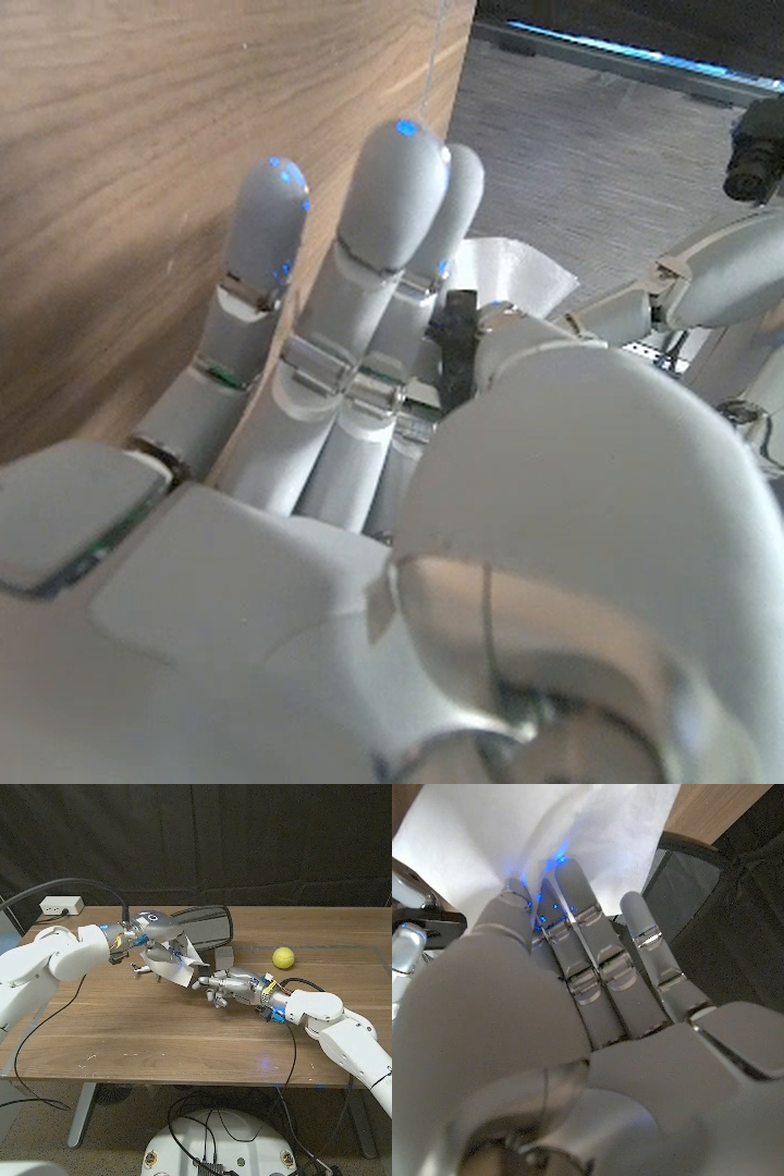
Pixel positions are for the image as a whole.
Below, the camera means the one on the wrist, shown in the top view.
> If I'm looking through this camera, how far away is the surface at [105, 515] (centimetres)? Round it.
approximately 6 centimetres
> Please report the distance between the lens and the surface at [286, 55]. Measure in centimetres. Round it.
approximately 23 centimetres
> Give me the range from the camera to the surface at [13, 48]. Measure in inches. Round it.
approximately 4 inches
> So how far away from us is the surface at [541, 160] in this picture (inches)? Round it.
approximately 79 inches
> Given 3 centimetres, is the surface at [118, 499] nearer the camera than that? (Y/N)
N
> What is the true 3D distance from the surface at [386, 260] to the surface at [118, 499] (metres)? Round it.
approximately 0.06 metres
